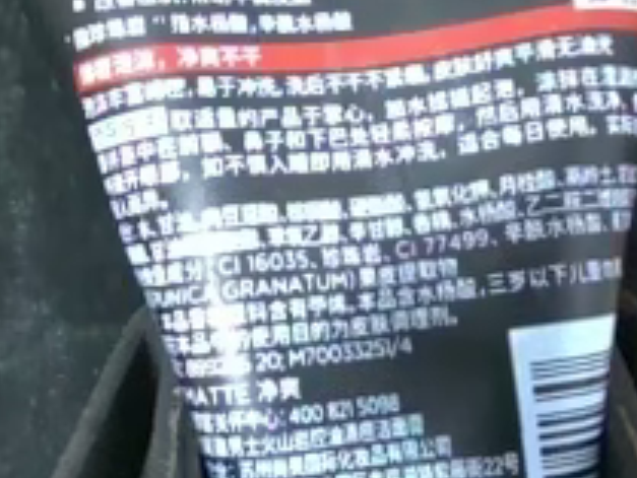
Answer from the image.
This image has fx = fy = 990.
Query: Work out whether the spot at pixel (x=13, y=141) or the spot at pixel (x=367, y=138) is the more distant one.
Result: The spot at pixel (x=13, y=141)
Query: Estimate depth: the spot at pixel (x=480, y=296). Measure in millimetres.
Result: 88 mm
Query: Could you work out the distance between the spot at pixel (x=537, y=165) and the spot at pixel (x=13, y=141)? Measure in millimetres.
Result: 62 mm
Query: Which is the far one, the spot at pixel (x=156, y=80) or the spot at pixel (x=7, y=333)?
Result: The spot at pixel (x=7, y=333)
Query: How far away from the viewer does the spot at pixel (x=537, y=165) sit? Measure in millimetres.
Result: 88 mm
